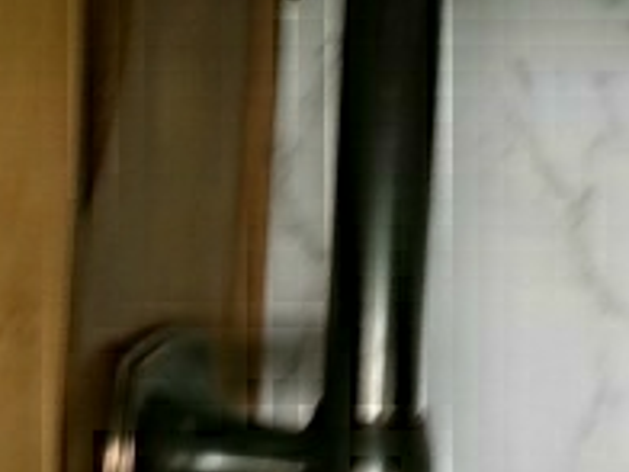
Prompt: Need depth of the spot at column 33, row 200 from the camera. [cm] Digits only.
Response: 17.5

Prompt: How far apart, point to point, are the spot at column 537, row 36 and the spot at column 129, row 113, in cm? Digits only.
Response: 13.3

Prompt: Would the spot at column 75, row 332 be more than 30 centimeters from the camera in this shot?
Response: no

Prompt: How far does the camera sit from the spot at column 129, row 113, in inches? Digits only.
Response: 7.8

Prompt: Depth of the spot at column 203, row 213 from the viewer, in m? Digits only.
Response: 0.248

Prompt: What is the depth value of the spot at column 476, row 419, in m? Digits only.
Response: 0.286

